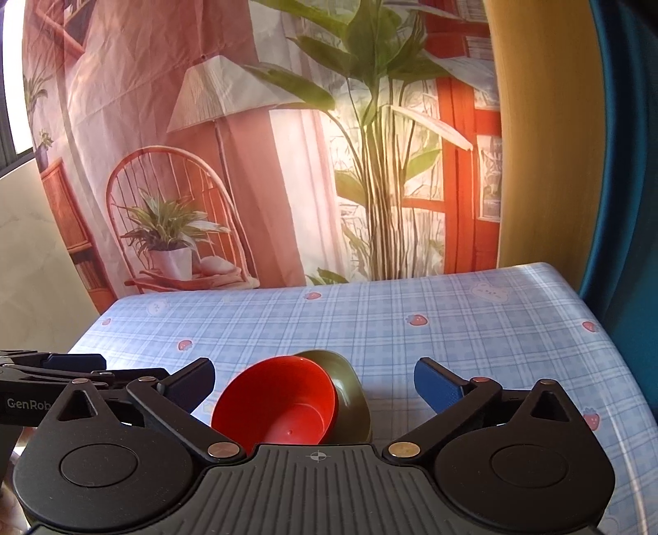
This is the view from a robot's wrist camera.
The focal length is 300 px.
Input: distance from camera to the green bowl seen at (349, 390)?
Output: About 26.8 cm.
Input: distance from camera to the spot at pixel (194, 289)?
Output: About 74.5 cm.
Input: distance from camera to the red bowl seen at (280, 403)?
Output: About 30.2 cm.
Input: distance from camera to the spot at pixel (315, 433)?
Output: About 26.9 cm.
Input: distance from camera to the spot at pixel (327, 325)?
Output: About 45.3 cm.
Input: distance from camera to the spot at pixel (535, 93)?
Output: About 36.3 cm.
